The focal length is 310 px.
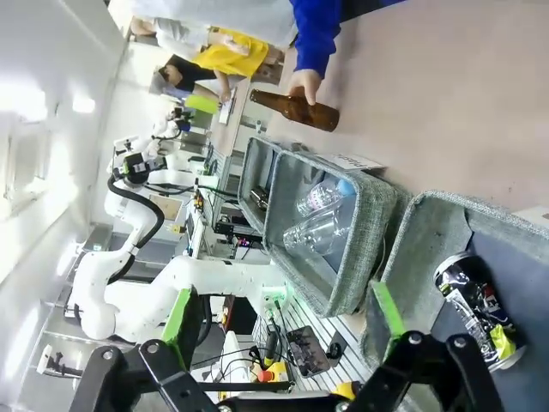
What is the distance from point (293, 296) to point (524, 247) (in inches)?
30.76

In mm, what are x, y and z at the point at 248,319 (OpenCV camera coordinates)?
(-208, 813, 2273)

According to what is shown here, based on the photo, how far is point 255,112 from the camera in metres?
2.35

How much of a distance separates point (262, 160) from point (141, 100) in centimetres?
488.2

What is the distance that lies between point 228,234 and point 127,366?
2447 mm

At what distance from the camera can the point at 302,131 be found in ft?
2.64

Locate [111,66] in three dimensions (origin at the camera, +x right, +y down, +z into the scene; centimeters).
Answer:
(-258.6, -230.1, 404.3)

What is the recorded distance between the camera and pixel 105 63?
3790mm

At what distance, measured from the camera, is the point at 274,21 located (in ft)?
2.77

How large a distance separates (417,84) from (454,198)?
0.26m

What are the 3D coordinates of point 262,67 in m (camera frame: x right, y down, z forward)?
(-0.111, -1.191, 2.360)

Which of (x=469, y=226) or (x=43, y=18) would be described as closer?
(x=469, y=226)

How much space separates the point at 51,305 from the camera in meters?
3.20

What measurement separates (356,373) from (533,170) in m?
0.58

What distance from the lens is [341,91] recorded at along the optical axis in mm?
644

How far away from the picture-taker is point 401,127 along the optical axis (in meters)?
0.46

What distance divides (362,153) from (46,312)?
4.14 m

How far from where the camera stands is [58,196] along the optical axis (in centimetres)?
316.0

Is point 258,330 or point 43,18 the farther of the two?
point 43,18

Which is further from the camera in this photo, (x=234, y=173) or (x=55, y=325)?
(x=55, y=325)

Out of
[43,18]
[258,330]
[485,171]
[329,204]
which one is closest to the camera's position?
[485,171]

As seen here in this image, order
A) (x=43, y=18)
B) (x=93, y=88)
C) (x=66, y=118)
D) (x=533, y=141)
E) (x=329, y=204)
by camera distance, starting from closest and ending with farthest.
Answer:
(x=533, y=141), (x=329, y=204), (x=43, y=18), (x=66, y=118), (x=93, y=88)

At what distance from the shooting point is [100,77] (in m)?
3.76
